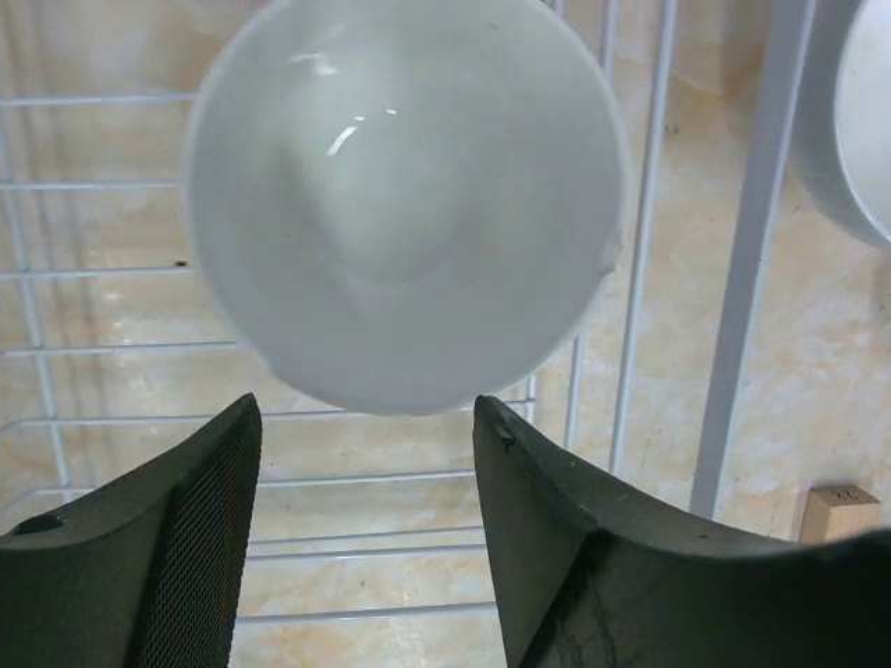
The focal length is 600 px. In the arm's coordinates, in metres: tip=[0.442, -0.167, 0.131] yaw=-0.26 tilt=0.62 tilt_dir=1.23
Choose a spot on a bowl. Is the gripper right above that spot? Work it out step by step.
Bowl: at (400, 195)
Where the gripper would land: (361, 370)
Error right in the image ≈ 0.019 m
Error up in the image ≈ 0.050 m
Image right, in the arm's axes = (cos(yaw), sin(yaw)) = (cos(-0.26), sin(-0.26)) = (0.966, -0.257)
Image up, in the arm's axes = (-sin(yaw), cos(yaw)) = (0.257, 0.966)
Move = error right * image right + error up * image up = 0.019 * (0.966, -0.257) + 0.050 * (0.257, 0.966) = (0.031, 0.043) m
Goal = tip + move = (0.442, -0.167) + (0.031, 0.043) = (0.473, -0.124) m
Distance to move = sqrt(0.031^2 + 0.043^2) = 0.053 m
Lined up (within 0.02 m)? 0.053 >= 0.02, so no
